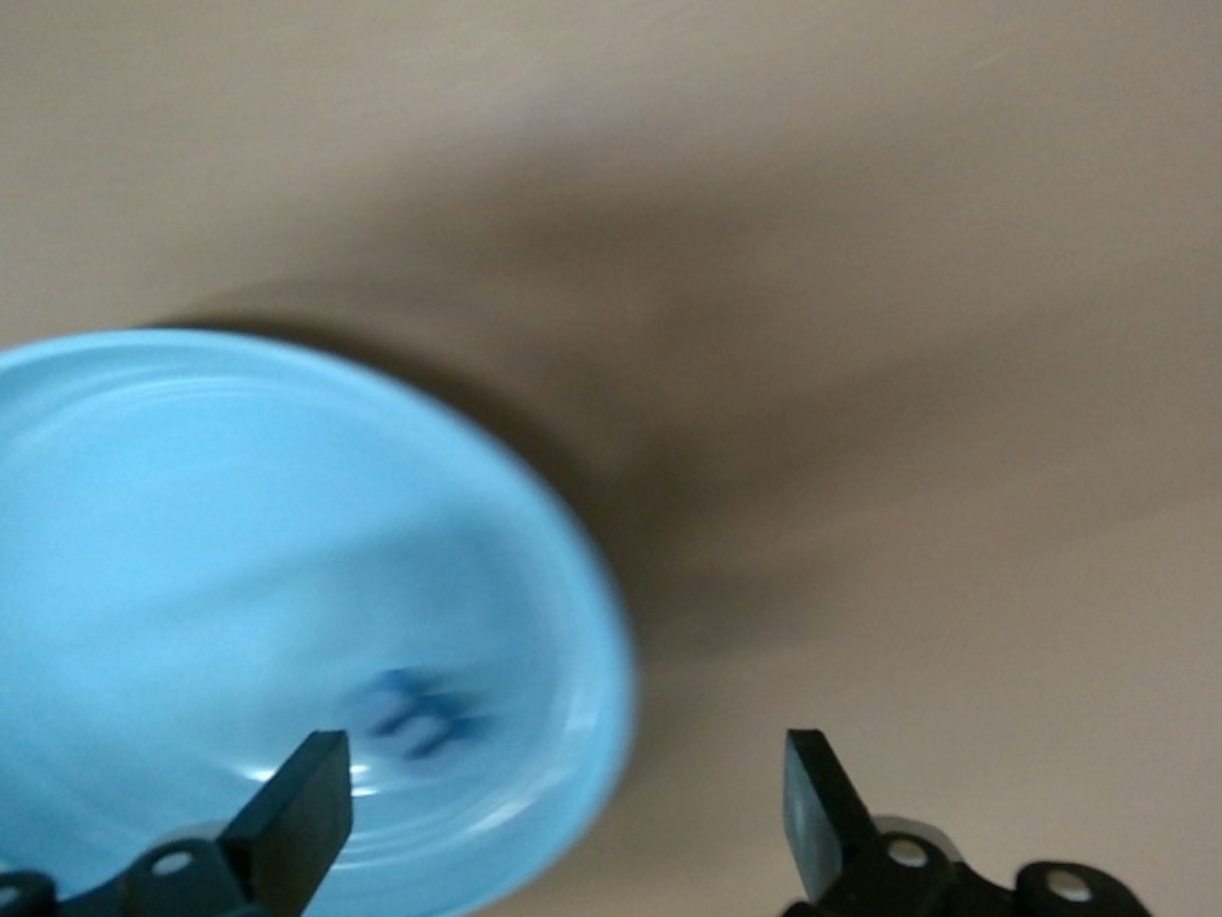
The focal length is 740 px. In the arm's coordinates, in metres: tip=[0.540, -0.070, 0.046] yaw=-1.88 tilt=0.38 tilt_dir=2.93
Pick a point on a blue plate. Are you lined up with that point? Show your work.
Blue plate: pixel (264, 545)
Spot straight below the gripper: (572, 635)
Error right in the image ~ -0.081 m
Error up in the image ~ 0.026 m
Image right, in the arm's axes = (cos(yaw), sin(yaw)) = (cos(-1.88), sin(-1.88)) = (-0.304, -0.953)
Image up, in the arm's axes = (-sin(yaw), cos(yaw)) = (0.953, -0.304)
Move = error right * image right + error up * image up = -0.081 * (-0.304, -0.953) + 0.026 * (0.953, -0.304) = (0.049, 0.069) m
Goal = tip + move = (0.540, -0.070) + (0.049, 0.069) = (0.589, -0.001) m
Distance to move = sqrt(0.049**2 + 0.069**2) = 0.085 m
Lined up (within 0.02 m)? 0.085 >= 0.02, so no
